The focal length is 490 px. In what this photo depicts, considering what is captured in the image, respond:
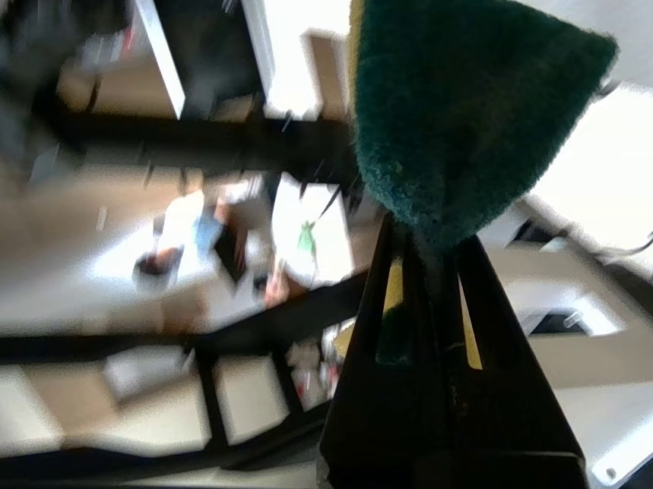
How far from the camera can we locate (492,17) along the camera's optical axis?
97mm

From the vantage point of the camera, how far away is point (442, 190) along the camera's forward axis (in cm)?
10.4

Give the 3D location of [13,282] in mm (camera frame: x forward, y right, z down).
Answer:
(3072, -1835, 225)

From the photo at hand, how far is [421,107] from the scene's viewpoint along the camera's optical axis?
102mm

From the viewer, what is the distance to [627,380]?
32.5 cm

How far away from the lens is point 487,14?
0.318 ft

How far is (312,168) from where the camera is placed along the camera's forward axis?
1.886 feet

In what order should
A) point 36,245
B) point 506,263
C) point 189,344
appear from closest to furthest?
point 189,344 < point 506,263 < point 36,245

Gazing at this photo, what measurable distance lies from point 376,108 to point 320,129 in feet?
1.592

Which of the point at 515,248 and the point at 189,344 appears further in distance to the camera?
the point at 515,248

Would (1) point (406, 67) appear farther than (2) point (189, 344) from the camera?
No

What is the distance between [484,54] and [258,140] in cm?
46.9

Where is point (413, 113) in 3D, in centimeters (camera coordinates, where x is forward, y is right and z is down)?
(10.2, 1.8, -2.8)

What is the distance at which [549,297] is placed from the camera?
0.416m

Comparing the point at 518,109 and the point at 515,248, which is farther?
the point at 515,248

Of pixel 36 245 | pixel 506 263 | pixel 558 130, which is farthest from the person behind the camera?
pixel 36 245

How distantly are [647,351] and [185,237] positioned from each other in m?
3.076

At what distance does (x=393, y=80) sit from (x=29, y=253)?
3.678m

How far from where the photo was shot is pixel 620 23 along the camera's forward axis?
0.297 metres

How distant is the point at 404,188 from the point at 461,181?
13 mm

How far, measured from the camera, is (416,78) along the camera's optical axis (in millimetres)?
100

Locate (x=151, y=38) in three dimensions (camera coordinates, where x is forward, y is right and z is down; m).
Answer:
(1.255, -0.432, -0.514)

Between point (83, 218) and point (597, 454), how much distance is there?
3.415 meters
